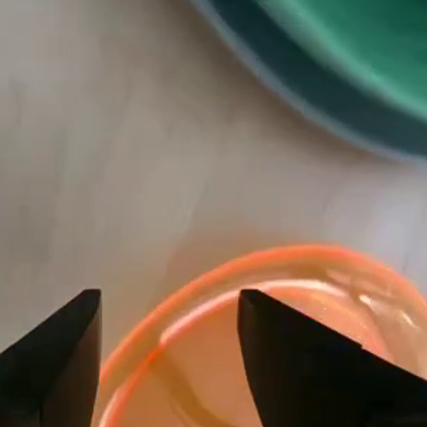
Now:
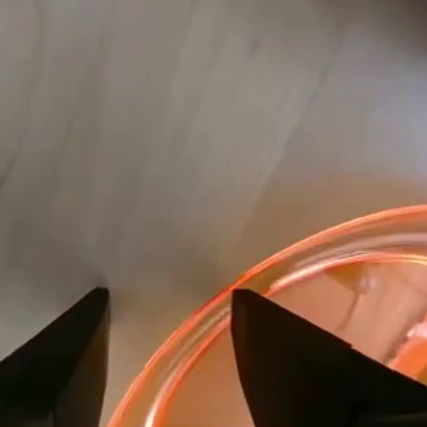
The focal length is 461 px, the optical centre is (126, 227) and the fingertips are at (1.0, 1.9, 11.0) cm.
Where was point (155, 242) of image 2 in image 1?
[106, 276]
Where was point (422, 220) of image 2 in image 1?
[295, 261]
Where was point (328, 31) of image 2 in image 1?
[221, 123]
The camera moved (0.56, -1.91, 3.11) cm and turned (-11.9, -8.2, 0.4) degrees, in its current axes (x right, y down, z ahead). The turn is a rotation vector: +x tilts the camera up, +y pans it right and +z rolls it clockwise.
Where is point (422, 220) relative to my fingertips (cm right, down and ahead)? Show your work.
Same point in image 1: (295, 261)
Lens distortion: small
With the camera's turn undone = (295, 261) rotated by (11.9, 8.2, -0.4) degrees = (376, 162)
Disparity in y = 162 - 220 = -58 px
Pixels from centre = 162 - 227 = -65 px
Depth = (focal length * move down - pixels from centre * move ahead) / disparity = (461 * (-1.91) - (-65) * 3.11) / (-58) = (-880.51 - (-202.15)) / (-58) = -678.36 / (-58) = 11.7 cm
Right of the camera = (x - centre x) * depth / focal length = (422 - 126) * 11.7 / 461 = 7.5 cm
Down from the camera = (y - centre y) * depth / focal length = (220 - 227) * 11.7 / 461 = -0.2 cm
From the fingertips = (right, down, depth) - fingertips = (7.5, -0.2, 11.7) - (1.0, 1.9, 11.0) = (6.5, -2.1, 0.7) cm
If I closed now, would that point be between the fingertips? no
